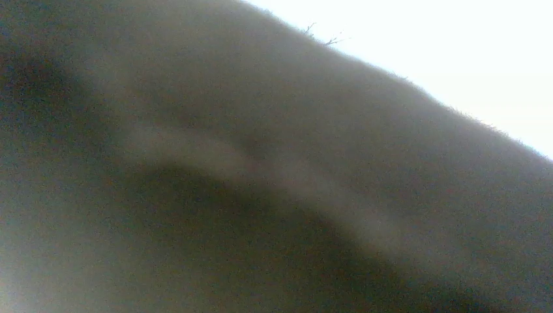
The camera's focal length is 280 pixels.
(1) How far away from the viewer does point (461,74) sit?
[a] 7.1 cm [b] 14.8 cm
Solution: [b]
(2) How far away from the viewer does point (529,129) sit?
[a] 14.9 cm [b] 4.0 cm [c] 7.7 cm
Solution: [a]
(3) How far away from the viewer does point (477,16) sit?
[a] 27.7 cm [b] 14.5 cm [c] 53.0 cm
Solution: [b]
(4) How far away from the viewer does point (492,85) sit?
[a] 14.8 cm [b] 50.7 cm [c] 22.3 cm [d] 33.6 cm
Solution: [a]
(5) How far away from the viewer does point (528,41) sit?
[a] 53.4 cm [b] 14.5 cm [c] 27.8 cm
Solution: [b]
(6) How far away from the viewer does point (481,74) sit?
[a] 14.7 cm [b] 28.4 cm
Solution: [a]
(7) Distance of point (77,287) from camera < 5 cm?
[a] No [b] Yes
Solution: [b]
